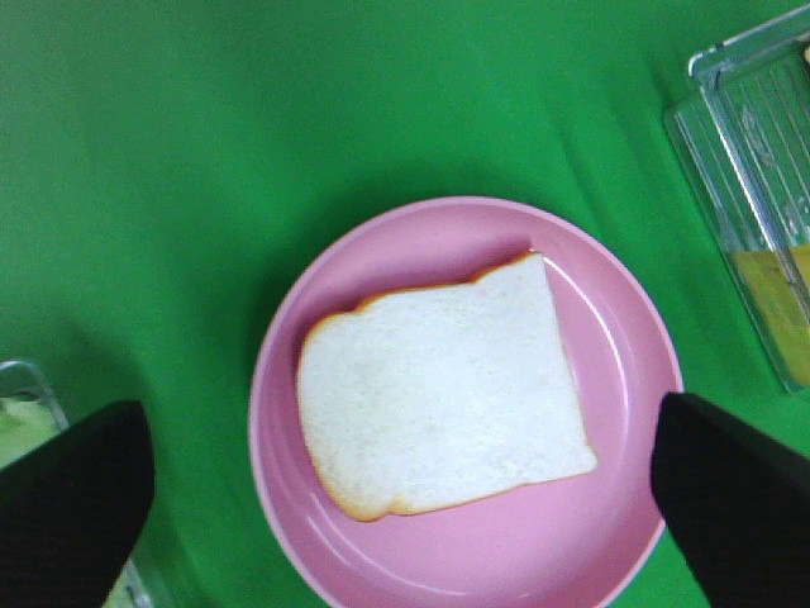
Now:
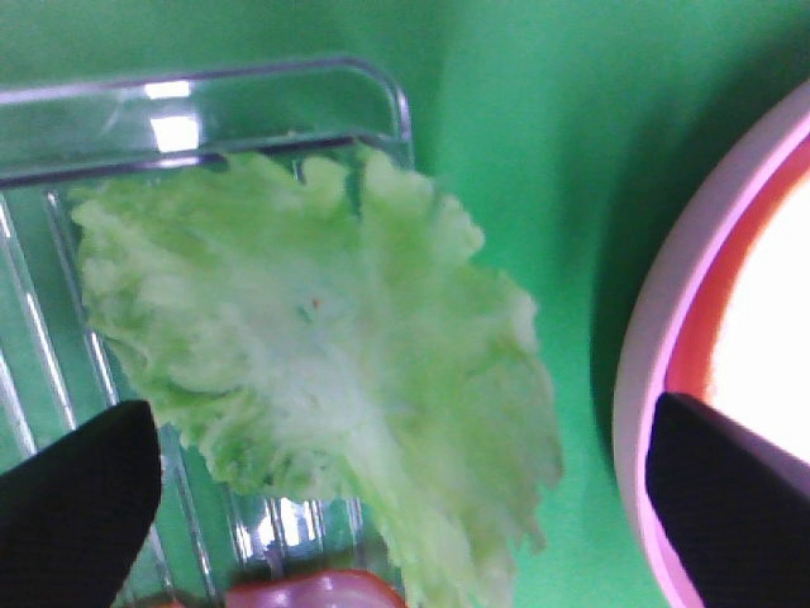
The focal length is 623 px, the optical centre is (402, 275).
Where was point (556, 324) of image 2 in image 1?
[237, 455]
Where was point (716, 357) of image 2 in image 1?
[307, 445]
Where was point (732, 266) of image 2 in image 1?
[293, 392]
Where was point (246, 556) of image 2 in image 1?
out of view
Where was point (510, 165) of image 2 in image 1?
[173, 374]
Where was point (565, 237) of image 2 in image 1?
[222, 403]
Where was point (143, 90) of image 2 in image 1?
out of view
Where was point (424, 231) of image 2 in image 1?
[30, 426]
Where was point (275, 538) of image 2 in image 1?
out of view
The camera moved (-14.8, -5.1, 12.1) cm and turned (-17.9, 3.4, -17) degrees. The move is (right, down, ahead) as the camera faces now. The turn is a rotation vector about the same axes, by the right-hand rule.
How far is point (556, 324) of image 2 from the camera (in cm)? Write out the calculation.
Same point in image 1: (237, 455)
Lens distortion: small
Without the rotation = (237, 455) rotated by (17.9, -3.4, 17) degrees = (185, 199)
Parallax in x = 185 − 556 = -371 px
Pixels from centre = 185 − 402 = -217 px
Depth = (focal length × move right − pixels from centre × move ahead) ÷ parallax = (623 × (-14.8) − (-217) × 12.1) ÷ (-371) = (-9220.4 − (-2625.7)) ÷ (-371) = -6594.7 ÷ (-371) = 17.8 cm
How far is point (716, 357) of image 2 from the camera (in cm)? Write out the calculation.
Same point in image 1: (307, 445)
Lens distortion: small
Without the rotation = (307, 445) rotated by (17.9, -3.4, 17) degrees = (256, 210)
Parallax in x = 256 − 716 = -460 px
Pixels from centre = 256 − 402 = -146 px
Depth = (focal length × move right − pixels from centre × move ahead) ÷ parallax = (623 × (-14.8) − (-146) × 12.1) ÷ (-460) = (-9220.4 − (-1766.6)) ÷ (-460) = -7453.8 ÷ (-460) = 16.2 cm
